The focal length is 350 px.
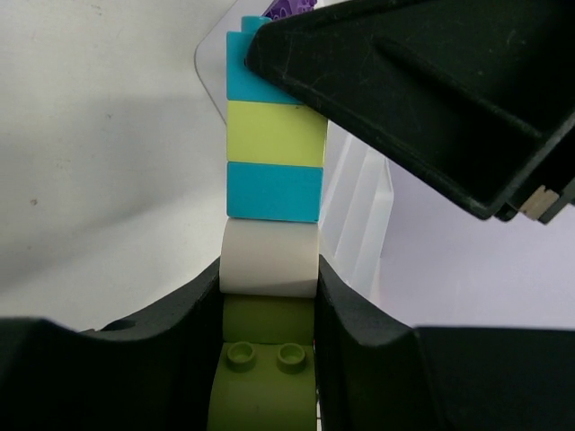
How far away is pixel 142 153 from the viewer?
22.7 centimetres

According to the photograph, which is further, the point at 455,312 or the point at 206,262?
the point at 455,312

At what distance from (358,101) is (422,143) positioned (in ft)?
0.068

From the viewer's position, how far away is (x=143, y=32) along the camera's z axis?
221 millimetres

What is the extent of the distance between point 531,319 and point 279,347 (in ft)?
2.488

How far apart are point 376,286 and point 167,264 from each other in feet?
2.042

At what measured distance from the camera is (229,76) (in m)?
0.103

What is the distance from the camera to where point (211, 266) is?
128mm

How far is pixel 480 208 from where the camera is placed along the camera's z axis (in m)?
0.090

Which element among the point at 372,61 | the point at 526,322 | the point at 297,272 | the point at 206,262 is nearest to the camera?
the point at 372,61

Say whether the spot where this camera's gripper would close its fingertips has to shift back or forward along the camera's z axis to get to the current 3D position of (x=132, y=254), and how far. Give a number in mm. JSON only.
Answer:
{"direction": "forward", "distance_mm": 77}

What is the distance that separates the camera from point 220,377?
101 millimetres

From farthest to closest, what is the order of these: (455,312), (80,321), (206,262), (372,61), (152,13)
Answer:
1. (455,312)
2. (206,262)
3. (152,13)
4. (80,321)
5. (372,61)

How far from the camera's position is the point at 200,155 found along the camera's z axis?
0.900 ft

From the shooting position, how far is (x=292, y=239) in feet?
0.375

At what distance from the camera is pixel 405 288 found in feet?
2.575

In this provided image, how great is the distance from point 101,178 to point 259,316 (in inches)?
5.66

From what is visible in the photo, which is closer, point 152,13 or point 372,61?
point 372,61

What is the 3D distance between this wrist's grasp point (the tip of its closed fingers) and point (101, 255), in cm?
11.9

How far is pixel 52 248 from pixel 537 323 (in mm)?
803

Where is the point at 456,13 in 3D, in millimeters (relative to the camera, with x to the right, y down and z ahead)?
(42, -50, 86)

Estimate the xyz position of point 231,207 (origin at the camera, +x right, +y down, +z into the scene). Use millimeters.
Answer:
(-18, -3, 117)

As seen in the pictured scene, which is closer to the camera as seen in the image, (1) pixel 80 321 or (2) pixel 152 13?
(1) pixel 80 321

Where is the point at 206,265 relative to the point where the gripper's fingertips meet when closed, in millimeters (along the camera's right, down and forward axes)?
(-60, 22, 141)

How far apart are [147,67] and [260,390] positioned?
0.211 m

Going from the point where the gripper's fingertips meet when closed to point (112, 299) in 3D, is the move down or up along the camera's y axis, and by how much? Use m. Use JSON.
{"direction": "down", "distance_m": 0.033}

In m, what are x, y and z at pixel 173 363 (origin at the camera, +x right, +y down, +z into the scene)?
(-0.022, 0.029, 0.069)
